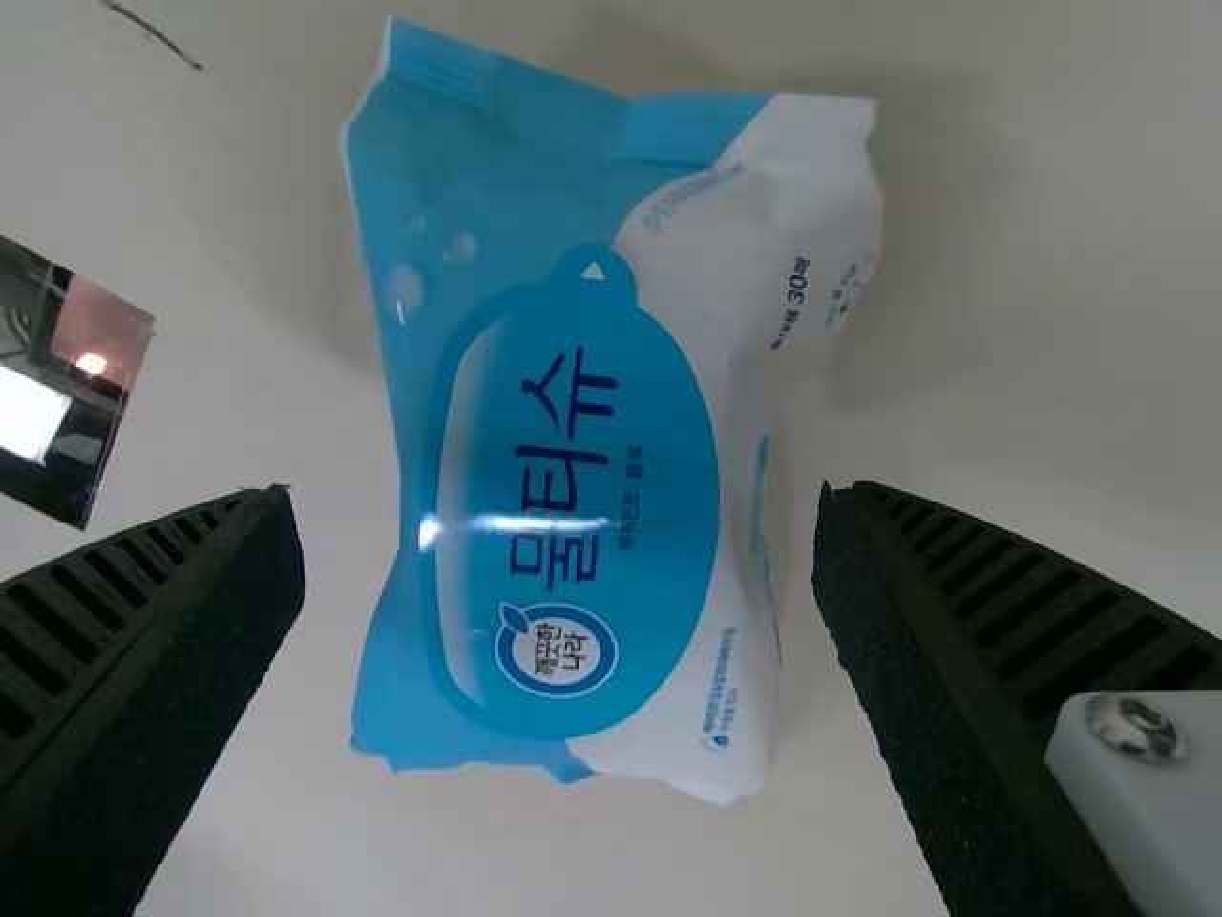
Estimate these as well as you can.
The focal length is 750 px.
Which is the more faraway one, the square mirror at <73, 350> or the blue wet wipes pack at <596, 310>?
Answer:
square mirror
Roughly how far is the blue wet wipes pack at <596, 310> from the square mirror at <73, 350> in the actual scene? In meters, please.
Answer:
0.137
